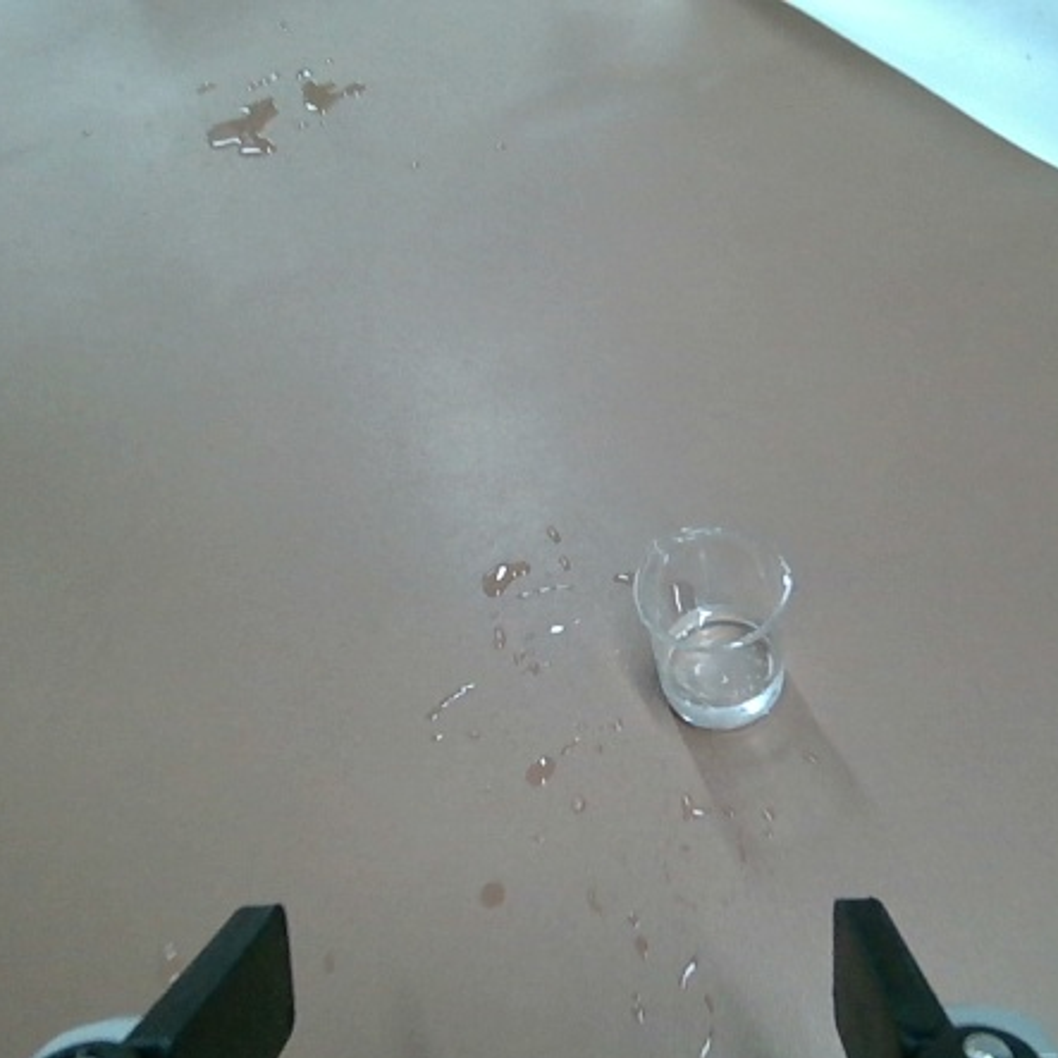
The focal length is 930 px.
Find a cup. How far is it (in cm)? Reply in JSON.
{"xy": [708, 586], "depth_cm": 36.5}
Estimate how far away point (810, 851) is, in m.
0.30
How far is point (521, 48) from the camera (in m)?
0.67
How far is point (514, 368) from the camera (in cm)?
46.0
